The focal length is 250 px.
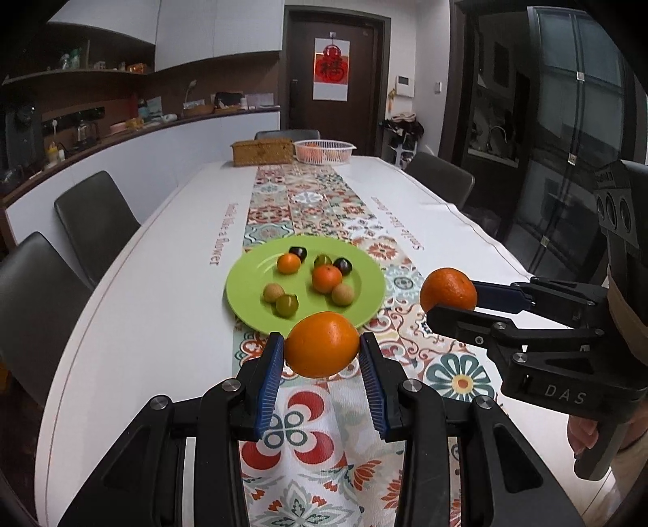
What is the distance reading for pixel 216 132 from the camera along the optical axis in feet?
5.139

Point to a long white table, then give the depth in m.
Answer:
[162,292], 0.334 m

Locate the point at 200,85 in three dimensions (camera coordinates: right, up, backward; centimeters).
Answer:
(-102.0, 160.4, -146.5)

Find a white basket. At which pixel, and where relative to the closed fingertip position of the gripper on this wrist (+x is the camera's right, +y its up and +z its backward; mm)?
[324,151], offset (14, 524, -769)

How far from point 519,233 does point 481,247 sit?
42.60 inches

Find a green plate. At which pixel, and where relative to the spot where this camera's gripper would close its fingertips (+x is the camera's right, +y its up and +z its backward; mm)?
(251, 300), offset (-90, 2, -183)

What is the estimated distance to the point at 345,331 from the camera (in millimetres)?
116

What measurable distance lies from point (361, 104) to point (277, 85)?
33.46 inches

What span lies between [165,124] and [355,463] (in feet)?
7.096

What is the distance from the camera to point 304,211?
0.566 meters

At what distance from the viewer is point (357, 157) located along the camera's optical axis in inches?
44.30

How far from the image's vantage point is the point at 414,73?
5.483 feet

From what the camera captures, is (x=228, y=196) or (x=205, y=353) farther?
(x=228, y=196)

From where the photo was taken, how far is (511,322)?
10.1cm

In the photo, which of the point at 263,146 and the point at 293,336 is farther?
the point at 263,146

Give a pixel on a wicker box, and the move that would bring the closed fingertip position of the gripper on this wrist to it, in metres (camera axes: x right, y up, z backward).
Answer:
[262,151], offset (-0.239, 0.541, -0.779)

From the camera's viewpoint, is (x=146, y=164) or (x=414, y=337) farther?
(x=146, y=164)

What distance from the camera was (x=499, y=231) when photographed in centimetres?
130.8

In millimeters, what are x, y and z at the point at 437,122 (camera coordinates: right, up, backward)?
(955, 1256, -1600)

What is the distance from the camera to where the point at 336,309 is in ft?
1.041

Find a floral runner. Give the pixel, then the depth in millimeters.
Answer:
(308, 203), 605 millimeters

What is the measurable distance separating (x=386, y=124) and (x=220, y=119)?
1.439 m
